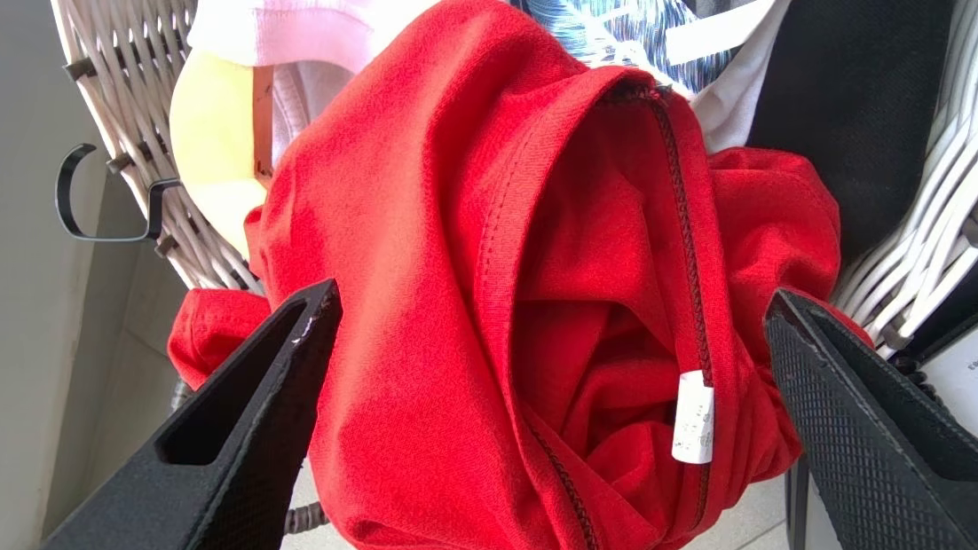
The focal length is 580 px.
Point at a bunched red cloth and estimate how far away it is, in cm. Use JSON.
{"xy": [467, 266], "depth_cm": 15.2}
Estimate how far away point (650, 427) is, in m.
0.18
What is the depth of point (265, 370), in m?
0.10
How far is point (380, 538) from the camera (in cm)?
17.6
